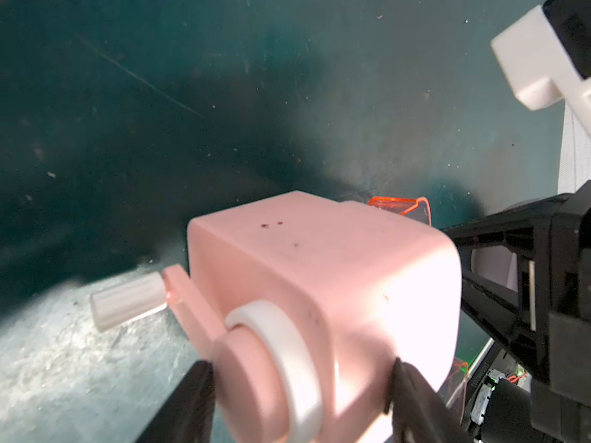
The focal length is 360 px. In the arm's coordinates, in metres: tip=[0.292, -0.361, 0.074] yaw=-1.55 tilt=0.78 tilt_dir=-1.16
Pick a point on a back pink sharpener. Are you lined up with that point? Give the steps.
Back pink sharpener: at (317, 291)
Spot straight below the gripper: (303, 386)
Offset right in the image ≈ -0.002 m
Offset up in the image ≈ 0.029 m
Image right, in the arm's axes = (cos(yaw), sin(yaw)) = (cos(-1.55), sin(-1.55)) = (0.021, -1.000)
Image up, in the arm's axes = (-sin(yaw), cos(yaw)) = (1.000, 0.021)
Move = offset right * image right + offset up * image up = -0.002 * (0.021, -1.000) + 0.029 * (1.000, 0.021) = (0.029, 0.003) m
Target = tip + move = (0.292, -0.361) + (0.029, 0.003) = (0.321, -0.358) m
Length of the move = sqrt(0.029^2 + 0.003^2) = 0.029 m
Lined up (within 0.02 m)? 0.029 >= 0.02, so no
